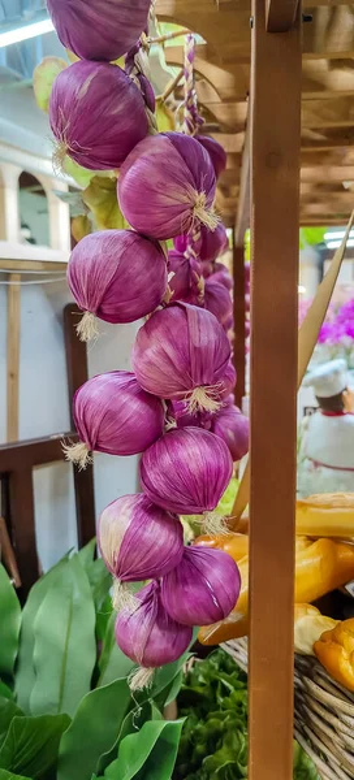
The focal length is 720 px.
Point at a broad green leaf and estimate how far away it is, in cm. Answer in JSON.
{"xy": [64, 644], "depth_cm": 84.7}
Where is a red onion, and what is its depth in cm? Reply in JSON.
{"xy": [138, 541], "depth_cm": 53.7}
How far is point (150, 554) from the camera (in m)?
0.538
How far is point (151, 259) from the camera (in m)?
0.525
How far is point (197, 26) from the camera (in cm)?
64.8
